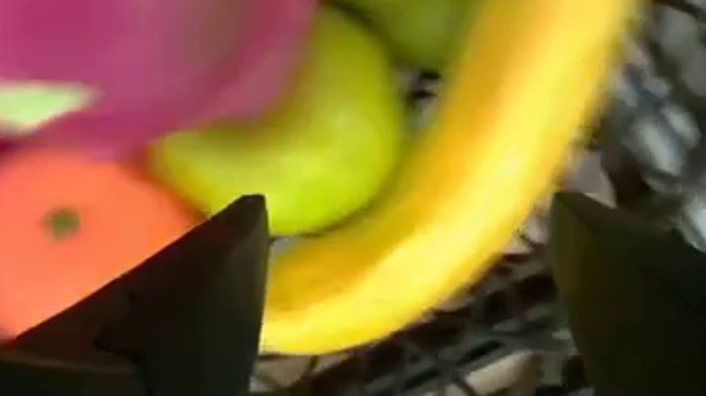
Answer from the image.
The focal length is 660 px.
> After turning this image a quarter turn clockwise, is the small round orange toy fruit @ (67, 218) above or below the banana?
Above
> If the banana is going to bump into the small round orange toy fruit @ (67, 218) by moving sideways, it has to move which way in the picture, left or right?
Left
